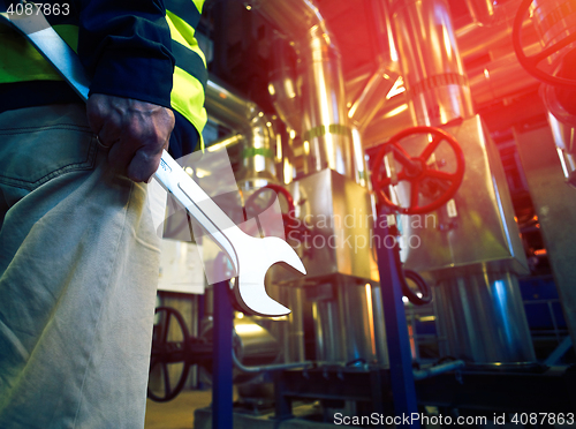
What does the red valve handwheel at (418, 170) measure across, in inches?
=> 10.4 inches
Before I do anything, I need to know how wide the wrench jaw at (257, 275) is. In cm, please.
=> It measures about 8.5 centimetres.
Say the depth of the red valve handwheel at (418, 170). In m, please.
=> The red valve handwheel at (418, 170) sits about 1.207 metres away.
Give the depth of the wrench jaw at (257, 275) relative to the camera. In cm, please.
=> I'd estimate 57.9 centimetres.
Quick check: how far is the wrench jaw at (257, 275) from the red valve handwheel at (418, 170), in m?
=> Straight line: 0.775 metres.
